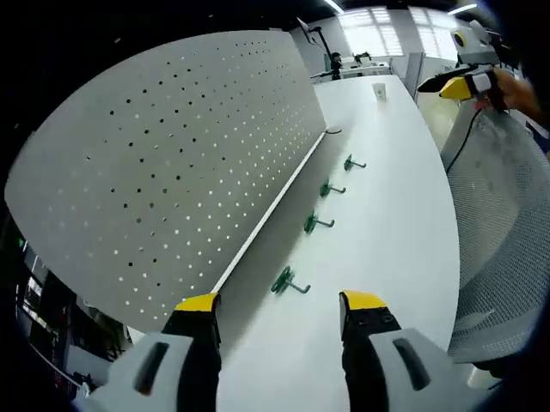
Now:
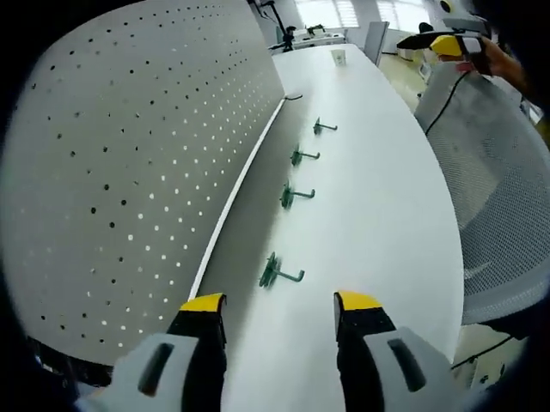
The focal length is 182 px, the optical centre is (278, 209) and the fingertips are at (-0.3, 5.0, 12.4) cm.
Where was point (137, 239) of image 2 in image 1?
[170, 248]
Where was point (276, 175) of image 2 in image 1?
[304, 204]
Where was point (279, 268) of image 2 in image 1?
[291, 279]
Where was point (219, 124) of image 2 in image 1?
[261, 153]
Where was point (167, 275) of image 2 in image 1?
[189, 281]
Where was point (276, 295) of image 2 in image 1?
[284, 303]
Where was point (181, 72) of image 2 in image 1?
[231, 105]
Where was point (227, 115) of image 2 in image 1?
[269, 146]
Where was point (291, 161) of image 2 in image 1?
[320, 193]
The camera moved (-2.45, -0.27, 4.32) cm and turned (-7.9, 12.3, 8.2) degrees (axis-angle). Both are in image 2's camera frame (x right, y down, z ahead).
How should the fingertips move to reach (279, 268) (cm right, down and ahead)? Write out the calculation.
In image 1: (291, 279)
Lens distortion: too large to triangulate
Depth ~ 21.3 cm
Right of the camera ~ 0.1 cm
Down from the camera ~ 7.1 cm
From the fingertips = (right, down, depth) - fingertips = (0.1, 7.1, 21.3) - (-0.3, 5.0, 12.4) = (0.4, 2.1, 8.9) cm
If I closed now, would that point be between the fingertips? no
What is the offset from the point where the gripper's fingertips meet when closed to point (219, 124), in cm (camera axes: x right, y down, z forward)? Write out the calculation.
In image 1: (261, 153)
Lens distortion: too large to triangulate
Depth ~ 25.3 cm
Right of the camera ~ -9.3 cm
Down from the camera ~ -13.5 cm
From the fingertips = (right, down, depth) - fingertips = (-9.3, -13.5, 25.3) - (-0.3, 5.0, 12.4) = (-9.0, -18.5, 12.9) cm
If I closed now, would that point be between the fingertips? no
